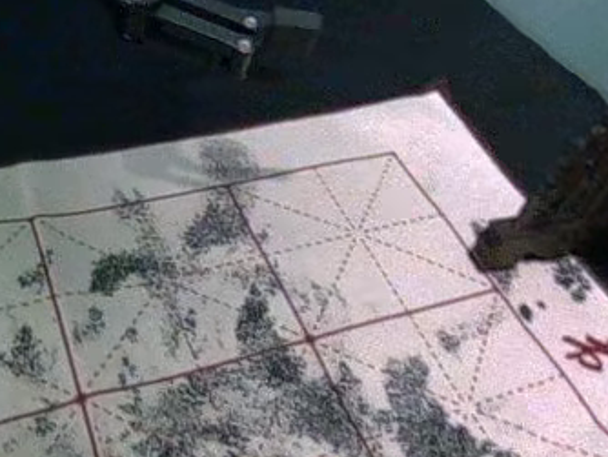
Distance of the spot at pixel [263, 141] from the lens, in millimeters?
390mm

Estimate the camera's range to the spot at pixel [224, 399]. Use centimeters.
27.7cm

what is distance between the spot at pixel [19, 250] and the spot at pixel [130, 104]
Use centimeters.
11.8cm

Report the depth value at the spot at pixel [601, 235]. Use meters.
0.365m

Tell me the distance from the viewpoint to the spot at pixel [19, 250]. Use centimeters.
30.8cm

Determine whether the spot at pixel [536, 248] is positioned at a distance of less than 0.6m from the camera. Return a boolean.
True

